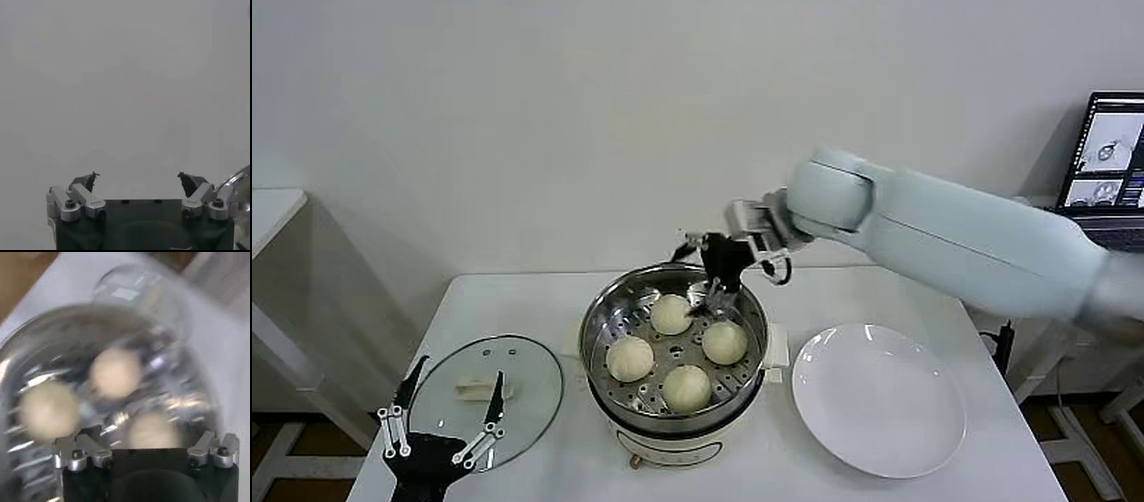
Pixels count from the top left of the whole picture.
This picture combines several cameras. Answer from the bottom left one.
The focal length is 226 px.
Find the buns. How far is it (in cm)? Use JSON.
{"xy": [115, 373], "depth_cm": 33.7}
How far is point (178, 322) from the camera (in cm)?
65.8
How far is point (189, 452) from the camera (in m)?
0.157
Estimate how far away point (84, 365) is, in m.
0.344
